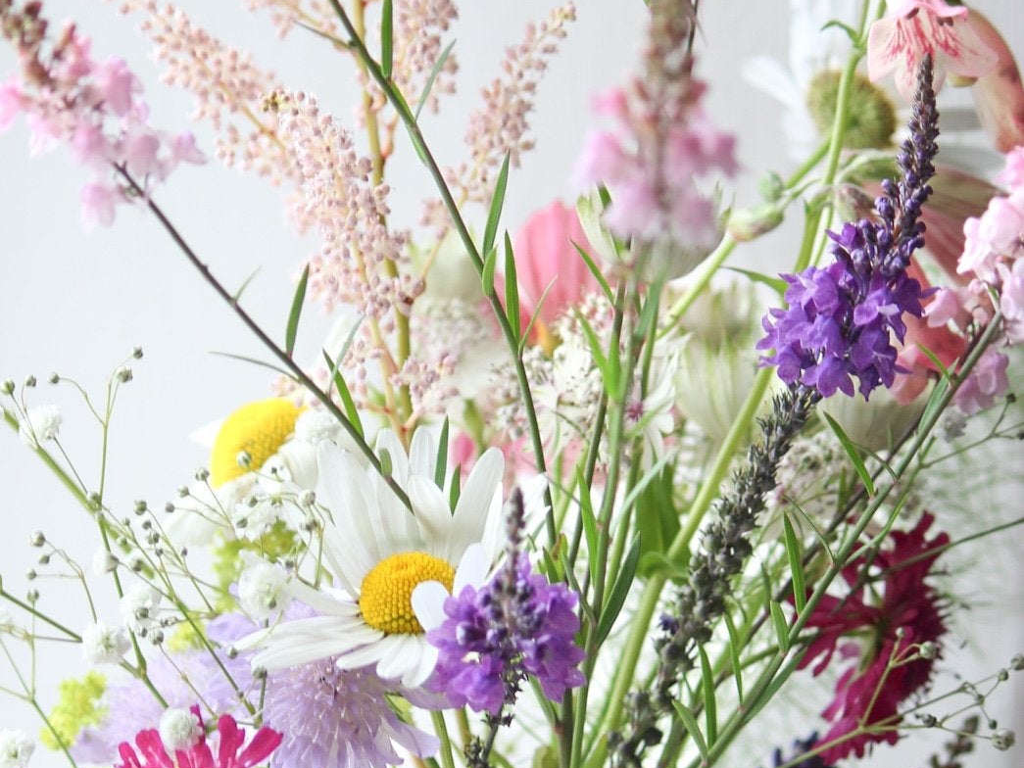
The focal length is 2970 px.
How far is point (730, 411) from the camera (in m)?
0.720
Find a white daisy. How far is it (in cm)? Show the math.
Pixel: (389, 559)
Opposite edges: (286, 668), (491, 448)
Size in pixels = sqrt((491 - 286)^2 + (668 - 448)^2) = 301 px
True size ≈ 6.5 cm
Depth = focal length * true size / size in pixels = 2970 * 6.5 / 301 = 64.1 cm
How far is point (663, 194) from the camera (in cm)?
49.1
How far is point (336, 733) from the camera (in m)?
0.638
